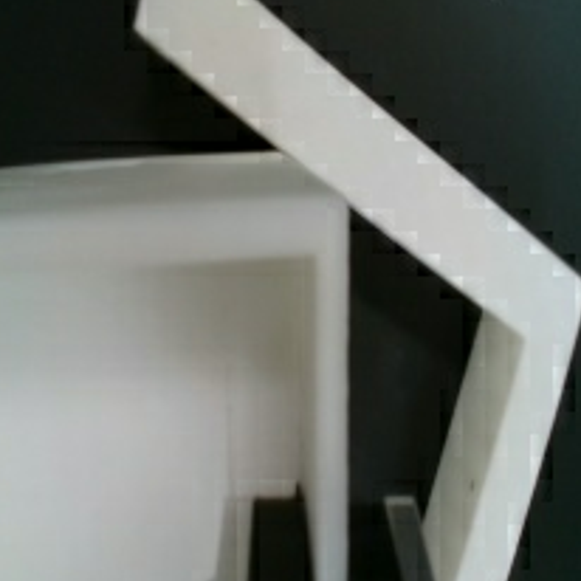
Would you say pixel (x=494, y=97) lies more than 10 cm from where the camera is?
Yes

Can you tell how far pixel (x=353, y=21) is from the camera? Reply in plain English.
Pixel (x=353, y=21) appears at a camera distance of 17.4 cm.

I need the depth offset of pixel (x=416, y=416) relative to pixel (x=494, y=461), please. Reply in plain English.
The depth of pixel (x=416, y=416) exceeds that of pixel (x=494, y=461) by 2.6 cm.

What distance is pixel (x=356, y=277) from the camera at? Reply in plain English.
From the lens, pixel (x=356, y=277) is about 18.6 cm away.

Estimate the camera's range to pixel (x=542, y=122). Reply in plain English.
In camera coordinates, pixel (x=542, y=122) has a depth of 18.9 cm.

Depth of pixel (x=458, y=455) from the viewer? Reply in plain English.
Looking through the camera, pixel (x=458, y=455) is about 18.9 cm away.

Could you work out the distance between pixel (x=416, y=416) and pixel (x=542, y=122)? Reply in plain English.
In the real scene, pixel (x=416, y=416) and pixel (x=542, y=122) are separated by 8.7 cm, point to point.

